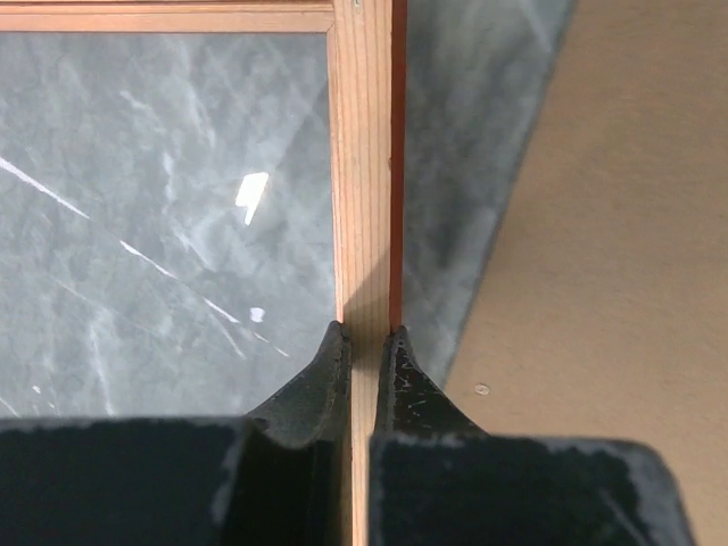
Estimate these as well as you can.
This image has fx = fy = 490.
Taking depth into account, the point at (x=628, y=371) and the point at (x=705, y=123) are 9 cm apart.
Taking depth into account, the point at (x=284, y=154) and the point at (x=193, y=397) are 12 cm apart.
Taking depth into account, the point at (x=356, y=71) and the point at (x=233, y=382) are 15 cm apart.
